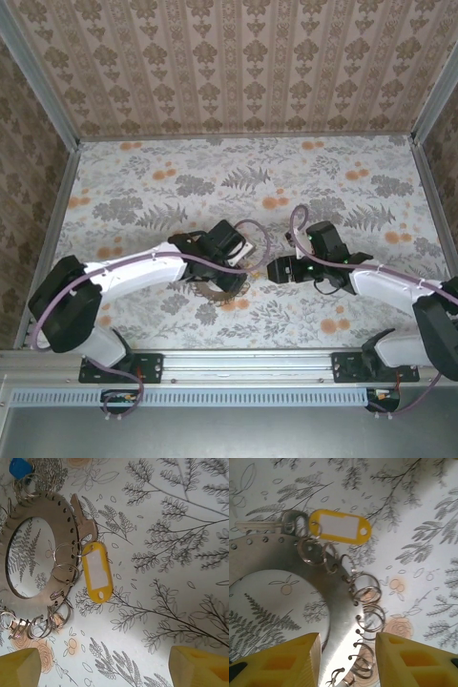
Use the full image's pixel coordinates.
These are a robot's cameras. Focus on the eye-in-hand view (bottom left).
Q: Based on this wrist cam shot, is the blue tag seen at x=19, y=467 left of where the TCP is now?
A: Yes.
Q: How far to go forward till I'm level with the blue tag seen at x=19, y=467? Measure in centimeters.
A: Estimated 18.5 centimeters.
